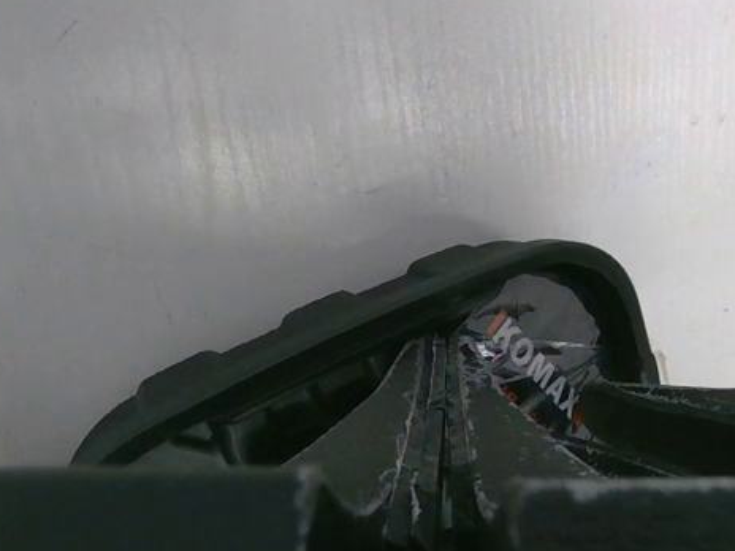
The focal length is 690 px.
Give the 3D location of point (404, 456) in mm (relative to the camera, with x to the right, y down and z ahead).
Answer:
(4, 22, 82)

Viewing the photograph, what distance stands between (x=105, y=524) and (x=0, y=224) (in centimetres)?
12.7

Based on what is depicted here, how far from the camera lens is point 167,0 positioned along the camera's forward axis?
0.14m

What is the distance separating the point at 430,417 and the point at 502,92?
4.34 inches

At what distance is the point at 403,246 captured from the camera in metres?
0.18

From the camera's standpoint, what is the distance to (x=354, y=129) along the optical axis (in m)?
0.17

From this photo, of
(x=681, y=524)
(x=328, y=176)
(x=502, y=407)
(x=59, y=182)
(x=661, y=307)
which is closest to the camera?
(x=681, y=524)

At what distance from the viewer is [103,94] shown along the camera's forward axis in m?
0.14

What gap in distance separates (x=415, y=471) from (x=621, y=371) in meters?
0.13

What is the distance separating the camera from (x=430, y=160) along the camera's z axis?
0.579 ft

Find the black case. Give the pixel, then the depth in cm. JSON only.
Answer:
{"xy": [298, 331], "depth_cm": 16.3}

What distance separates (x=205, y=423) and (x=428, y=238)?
0.234 ft

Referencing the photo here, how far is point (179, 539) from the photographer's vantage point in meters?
0.03

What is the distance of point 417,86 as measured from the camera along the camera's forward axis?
0.17 m

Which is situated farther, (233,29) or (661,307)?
(661,307)

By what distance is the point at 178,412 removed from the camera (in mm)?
149

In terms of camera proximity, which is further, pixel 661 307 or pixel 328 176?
pixel 661 307

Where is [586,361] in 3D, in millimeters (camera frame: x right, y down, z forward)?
(59, 24, 184)
